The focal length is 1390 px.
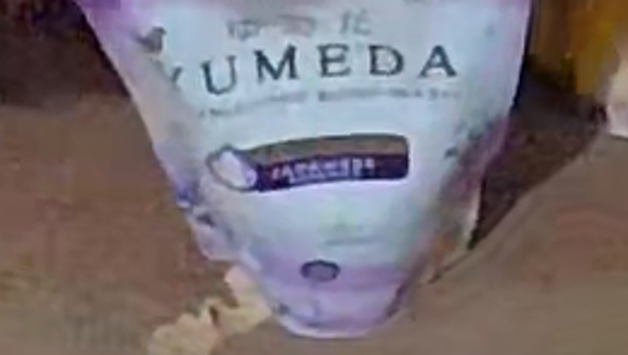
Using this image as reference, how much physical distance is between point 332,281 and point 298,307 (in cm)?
2.1

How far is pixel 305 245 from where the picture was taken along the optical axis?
0.506 m

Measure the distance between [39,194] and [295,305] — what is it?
0.138m

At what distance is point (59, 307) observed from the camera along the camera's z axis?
582mm

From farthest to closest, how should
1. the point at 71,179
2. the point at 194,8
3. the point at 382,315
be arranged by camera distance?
the point at 71,179 → the point at 382,315 → the point at 194,8

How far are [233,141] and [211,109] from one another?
0.052 ft

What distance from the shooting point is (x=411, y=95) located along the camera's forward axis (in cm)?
45.2

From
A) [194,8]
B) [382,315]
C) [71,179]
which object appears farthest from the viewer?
[71,179]

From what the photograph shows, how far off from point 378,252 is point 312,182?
51 millimetres

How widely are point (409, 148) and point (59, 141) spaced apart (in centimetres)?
19.7

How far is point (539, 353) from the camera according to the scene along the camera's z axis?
54.2 centimetres

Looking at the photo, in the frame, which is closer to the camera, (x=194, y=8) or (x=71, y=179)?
(x=194, y=8)

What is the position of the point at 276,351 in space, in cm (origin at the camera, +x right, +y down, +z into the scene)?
(-1.5, 6.9, 55.0)

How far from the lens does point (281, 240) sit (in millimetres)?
504

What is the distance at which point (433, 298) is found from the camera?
555mm

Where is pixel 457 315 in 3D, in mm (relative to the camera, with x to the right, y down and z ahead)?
(57, 55, 550)

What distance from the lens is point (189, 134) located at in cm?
45.9

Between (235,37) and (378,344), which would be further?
(378,344)

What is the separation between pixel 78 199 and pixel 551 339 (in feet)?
0.685

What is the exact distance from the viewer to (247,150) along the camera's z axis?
46.5 centimetres

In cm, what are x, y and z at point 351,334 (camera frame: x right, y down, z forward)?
(1.5, 6.2, 54.6)

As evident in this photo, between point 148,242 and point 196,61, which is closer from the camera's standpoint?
point 196,61

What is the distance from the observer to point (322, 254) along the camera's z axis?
0.510 metres
